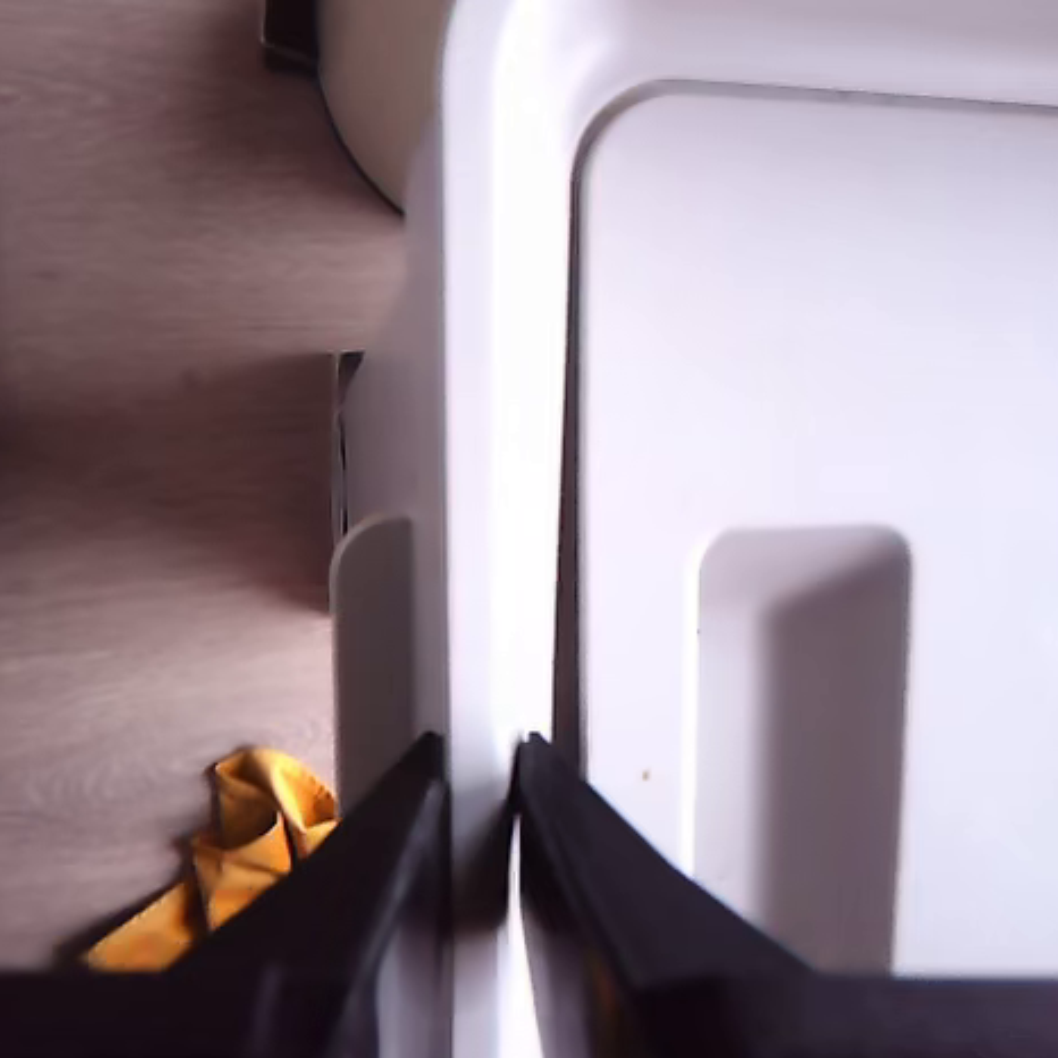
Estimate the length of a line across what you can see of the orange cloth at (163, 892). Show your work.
Real size ~ 21.9 cm
Opposite edges: (85, 960), (306, 770)
Size in pixels = sqrt((306 - 85)**2 + (960 - 770)**2) = 291 px
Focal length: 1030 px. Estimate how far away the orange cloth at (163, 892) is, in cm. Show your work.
Distance = focal length * real size / size in pixels = 1030 * 21.9 / 291 = 77.5 cm
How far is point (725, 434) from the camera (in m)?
0.16
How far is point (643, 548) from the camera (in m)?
0.16
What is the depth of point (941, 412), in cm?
16.4
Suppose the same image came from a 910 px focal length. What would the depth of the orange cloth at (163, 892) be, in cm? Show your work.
Distance = focal length * real size / size in pixels = 910 * 21.9 / 291 = 68.5 cm
